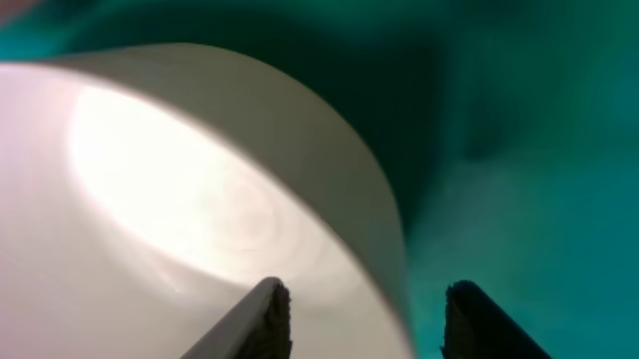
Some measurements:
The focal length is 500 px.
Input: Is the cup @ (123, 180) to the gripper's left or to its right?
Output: left
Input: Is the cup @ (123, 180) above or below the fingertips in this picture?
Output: In the picture, the cup @ (123, 180) is above the fingertips.
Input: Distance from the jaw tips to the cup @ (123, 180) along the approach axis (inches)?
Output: Still 1.9 inches.
